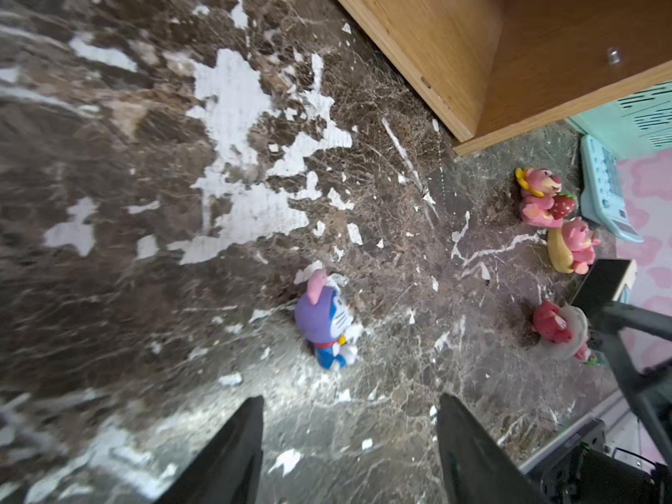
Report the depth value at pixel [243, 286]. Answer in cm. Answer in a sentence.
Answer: Pixel [243, 286] is at a depth of 14.9 cm.
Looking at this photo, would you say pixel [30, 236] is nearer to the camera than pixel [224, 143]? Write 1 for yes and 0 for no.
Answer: 1
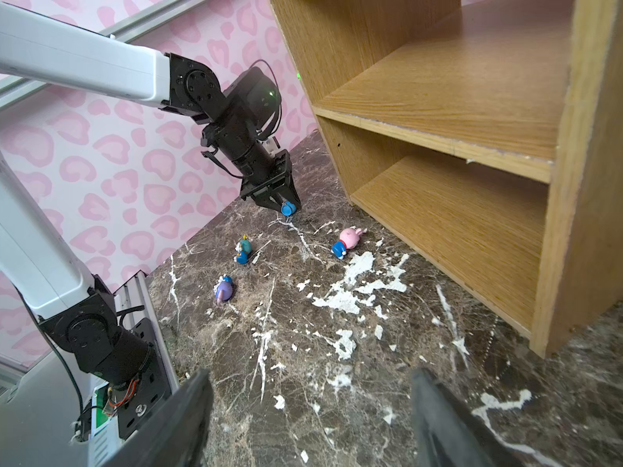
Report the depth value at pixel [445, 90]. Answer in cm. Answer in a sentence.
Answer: Pixel [445, 90] is at a depth of 22.0 cm.
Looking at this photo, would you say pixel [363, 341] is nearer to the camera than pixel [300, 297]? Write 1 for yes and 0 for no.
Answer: 1
